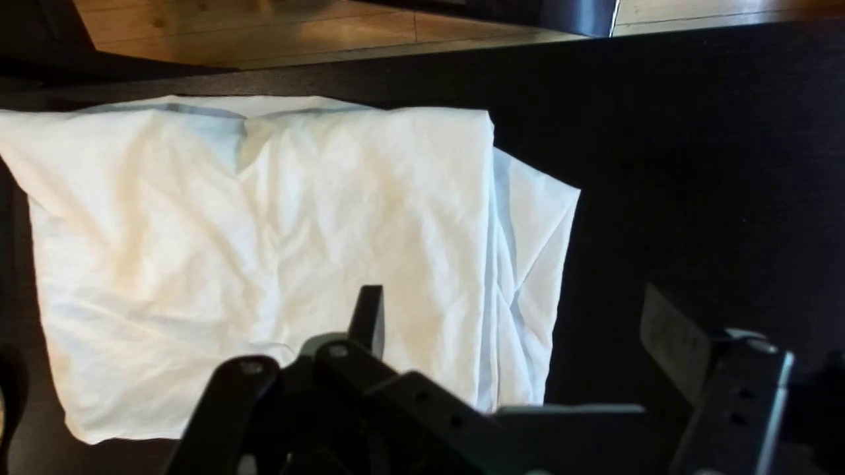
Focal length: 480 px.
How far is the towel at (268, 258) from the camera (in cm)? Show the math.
Real size ≈ 39.5 cm
Edges: (36, 278), (569, 234)
Size in the image = √((569 − 36)² + (278 − 234)²) = 535 px
Depth = focal length × real size ÷ size in the image = 480 × 39.5 ÷ 535 = 35.4 cm
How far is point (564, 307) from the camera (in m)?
0.356
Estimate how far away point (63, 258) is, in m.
0.363
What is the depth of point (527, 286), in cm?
34.6
